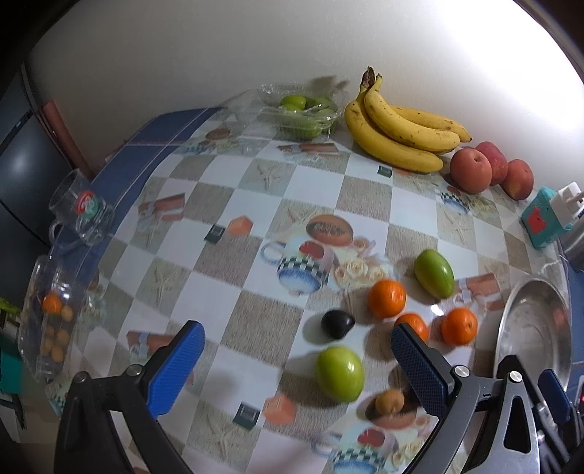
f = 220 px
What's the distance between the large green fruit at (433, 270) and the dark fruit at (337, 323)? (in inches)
4.1 inches
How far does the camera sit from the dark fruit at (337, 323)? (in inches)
7.1 inches
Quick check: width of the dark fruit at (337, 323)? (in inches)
1.0 inches
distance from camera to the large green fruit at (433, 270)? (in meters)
0.185 meters
